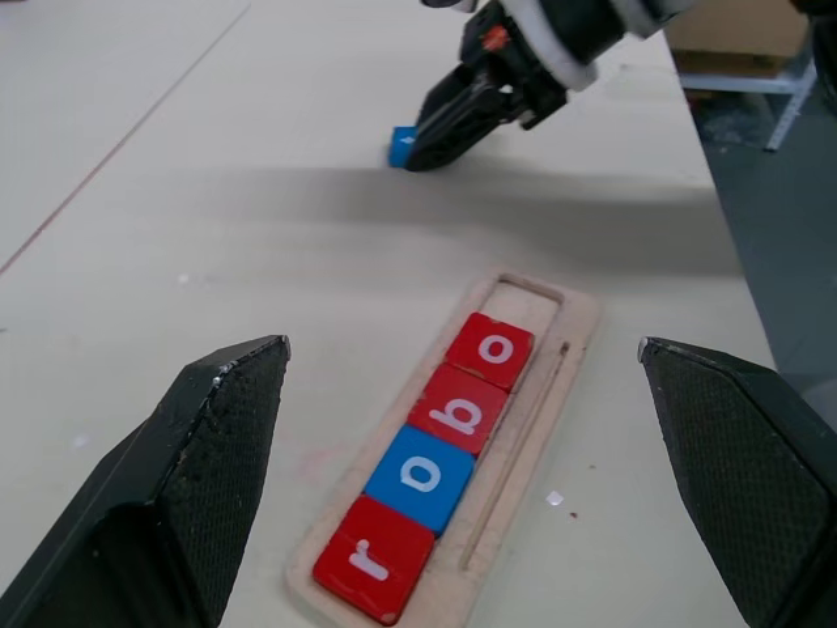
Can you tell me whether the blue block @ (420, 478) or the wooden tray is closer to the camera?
The blue block.

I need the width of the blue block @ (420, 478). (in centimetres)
About 3.0 cm.

